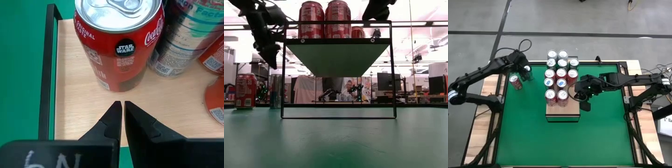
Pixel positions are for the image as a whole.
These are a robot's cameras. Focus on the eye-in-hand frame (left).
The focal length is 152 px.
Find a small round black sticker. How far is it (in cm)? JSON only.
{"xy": [119, 43], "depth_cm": 9.4}
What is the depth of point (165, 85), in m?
0.201
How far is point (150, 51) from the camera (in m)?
0.113
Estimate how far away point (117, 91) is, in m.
0.191
